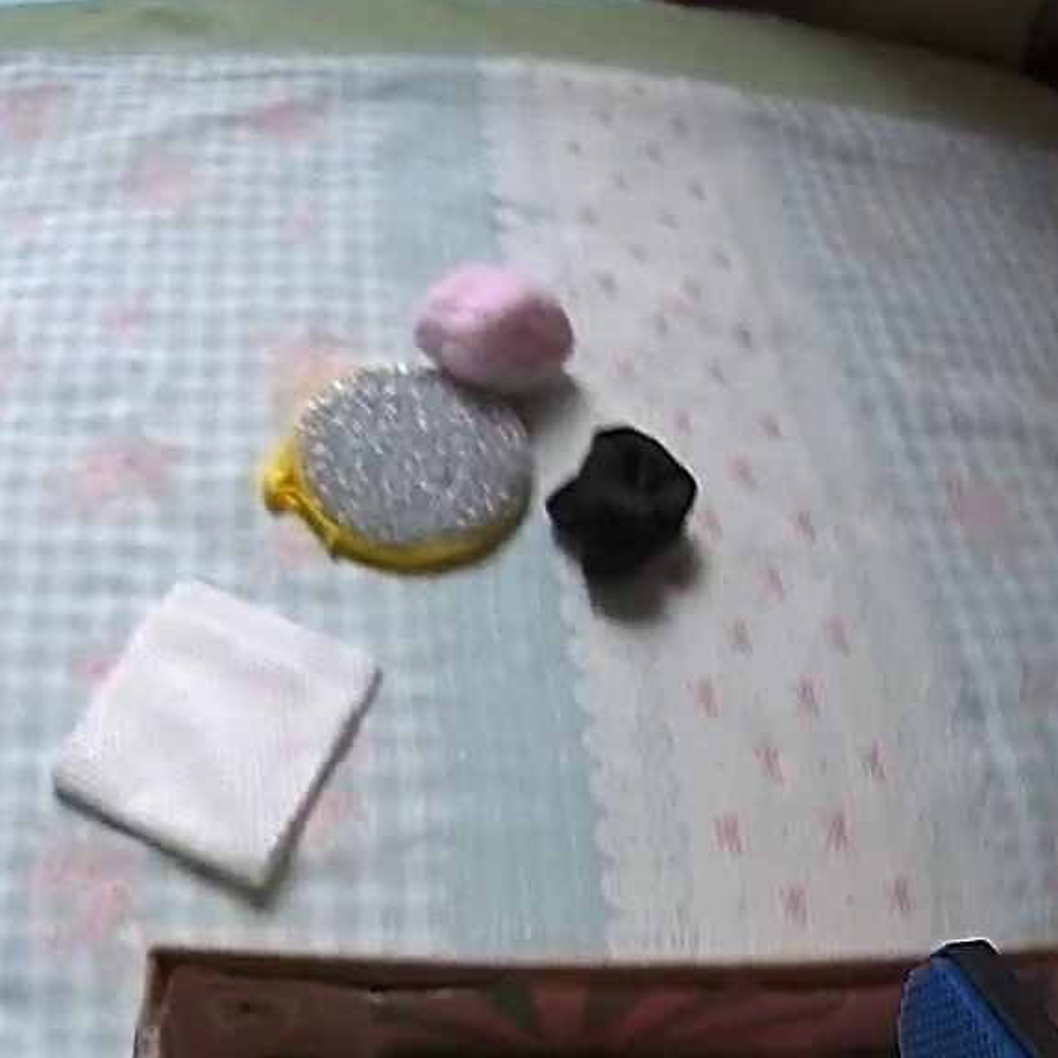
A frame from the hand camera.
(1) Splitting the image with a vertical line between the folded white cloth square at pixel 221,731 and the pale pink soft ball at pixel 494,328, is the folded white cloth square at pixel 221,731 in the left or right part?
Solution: Left
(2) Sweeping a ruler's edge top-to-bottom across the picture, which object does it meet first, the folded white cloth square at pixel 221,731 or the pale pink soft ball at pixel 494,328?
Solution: The pale pink soft ball
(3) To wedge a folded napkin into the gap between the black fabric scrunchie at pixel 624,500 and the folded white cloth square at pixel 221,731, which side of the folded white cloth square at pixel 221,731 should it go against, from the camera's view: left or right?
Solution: Right
